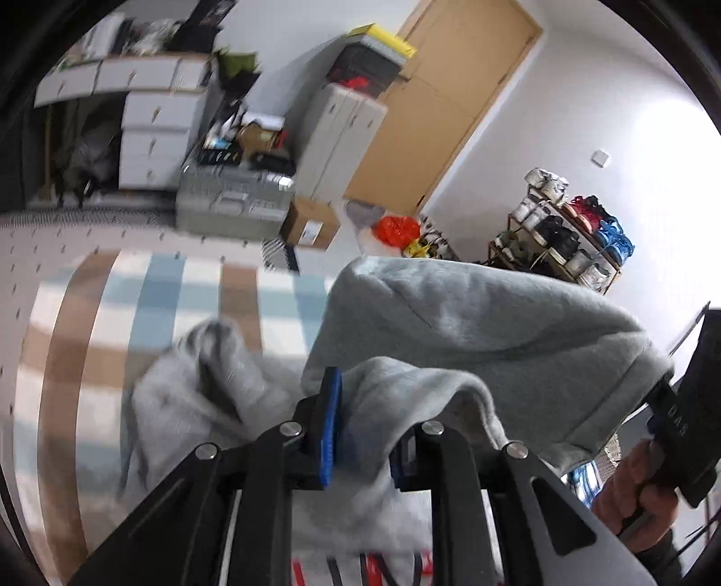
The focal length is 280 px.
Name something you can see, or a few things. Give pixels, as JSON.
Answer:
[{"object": "grey sweatshirt", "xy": [473, 325]}]

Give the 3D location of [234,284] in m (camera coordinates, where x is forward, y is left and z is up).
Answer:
(0.425, 0.207, 0.038)

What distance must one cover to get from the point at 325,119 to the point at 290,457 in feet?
4.247

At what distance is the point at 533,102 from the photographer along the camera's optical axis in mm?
1250

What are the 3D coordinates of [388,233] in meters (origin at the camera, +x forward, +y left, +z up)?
(1.634, -0.170, 0.445)

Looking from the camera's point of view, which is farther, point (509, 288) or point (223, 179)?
point (223, 179)

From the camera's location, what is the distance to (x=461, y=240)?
1.856 meters

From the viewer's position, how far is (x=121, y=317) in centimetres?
27.4

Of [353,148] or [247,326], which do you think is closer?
[247,326]

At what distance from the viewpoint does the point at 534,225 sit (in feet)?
3.614

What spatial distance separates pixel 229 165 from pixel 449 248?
5.036 feet

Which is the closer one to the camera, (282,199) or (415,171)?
(282,199)

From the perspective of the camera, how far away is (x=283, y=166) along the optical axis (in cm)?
100.8

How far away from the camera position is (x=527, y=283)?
0.142 m

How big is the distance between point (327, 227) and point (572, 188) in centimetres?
141.0

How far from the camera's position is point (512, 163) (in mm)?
1478

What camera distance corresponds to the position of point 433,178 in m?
2.030

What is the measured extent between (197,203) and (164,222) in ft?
0.712
